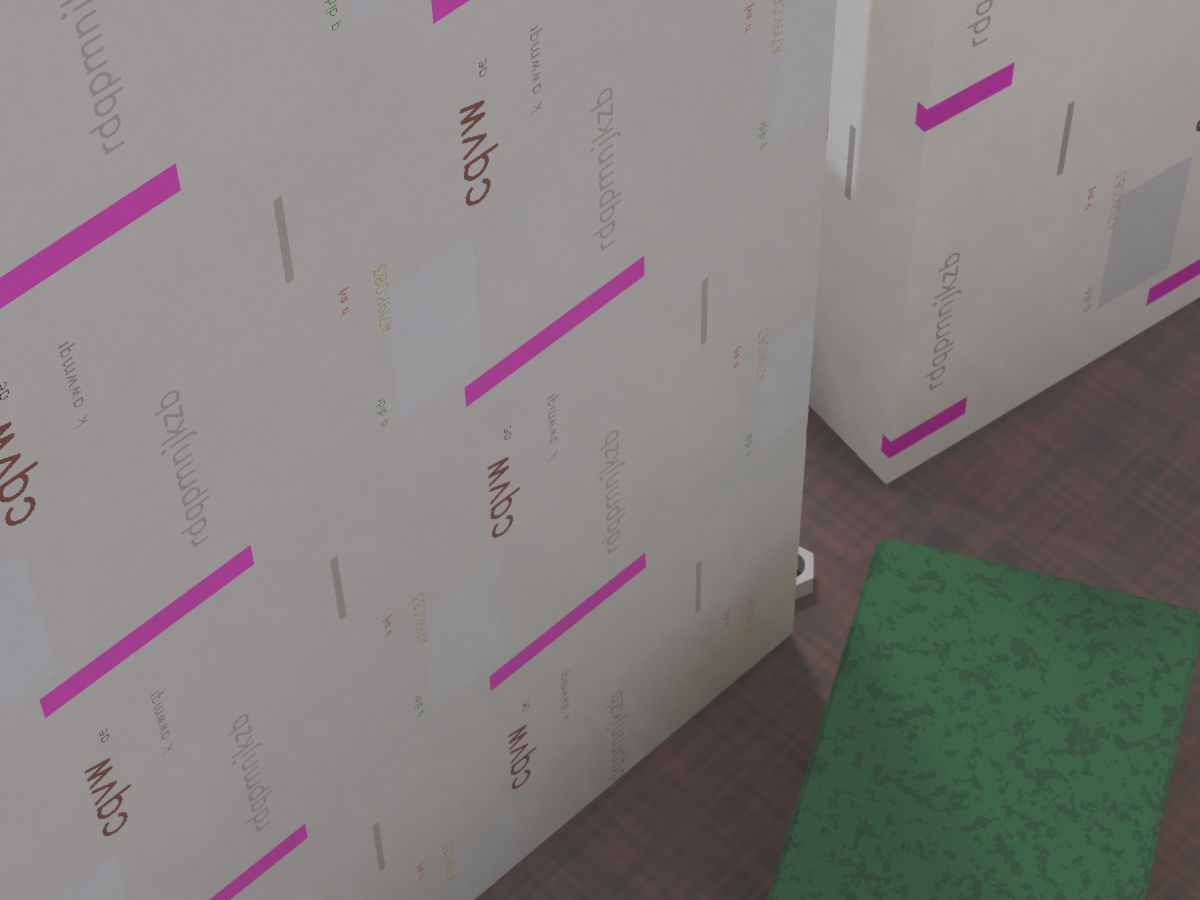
What's the depth to point column 535, row 572 in m? Just the number.
Answer:
0.431
I'd like to know which is nearer the camera: point column 953, row 511 or point column 450, row 651.
Answer:
point column 450, row 651
Give the depth of point column 893, row 215 relative to the camera. In m, please. Just the number.
Answer:
0.487
